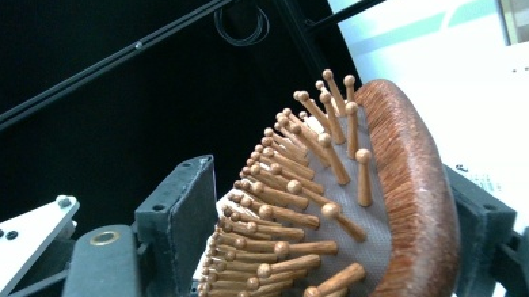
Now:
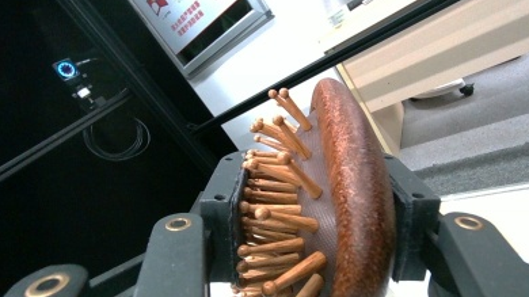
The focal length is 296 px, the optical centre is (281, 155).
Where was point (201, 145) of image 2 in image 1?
[313, 44]
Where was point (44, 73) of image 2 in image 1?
out of view
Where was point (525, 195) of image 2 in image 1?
out of view
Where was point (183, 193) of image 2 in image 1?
[289, 89]
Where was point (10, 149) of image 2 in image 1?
[162, 18]
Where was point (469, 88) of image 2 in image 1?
out of view
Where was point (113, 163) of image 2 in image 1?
[234, 47]
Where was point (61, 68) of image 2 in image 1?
out of view
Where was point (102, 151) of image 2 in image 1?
[227, 34]
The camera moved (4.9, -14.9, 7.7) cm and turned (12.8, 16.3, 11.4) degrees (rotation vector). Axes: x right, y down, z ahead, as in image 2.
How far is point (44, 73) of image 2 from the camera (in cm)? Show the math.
Same point in image 1: out of view, so can't triangulate
Depth ≈ 116.0 cm
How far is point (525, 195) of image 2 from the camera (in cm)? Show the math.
Same point in image 1: out of view, so can't triangulate
Depth ≈ 31.5 cm
